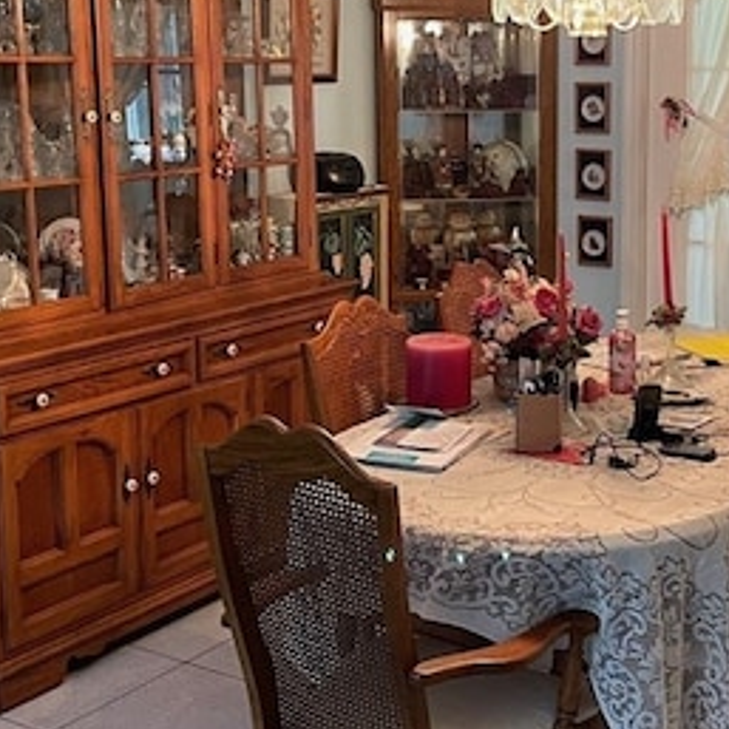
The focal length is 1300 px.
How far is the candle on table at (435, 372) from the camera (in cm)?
280.3
